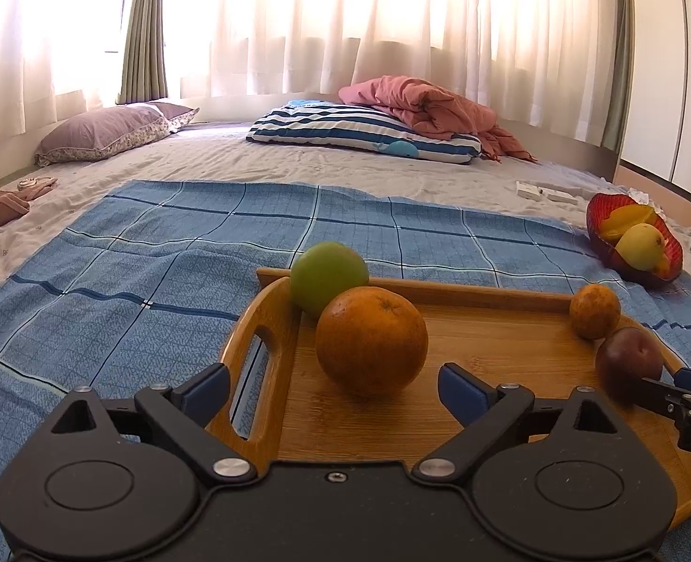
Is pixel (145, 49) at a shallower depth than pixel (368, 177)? no
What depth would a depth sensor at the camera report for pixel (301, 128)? 92.4 cm
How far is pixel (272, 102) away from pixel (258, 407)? 145.3 cm
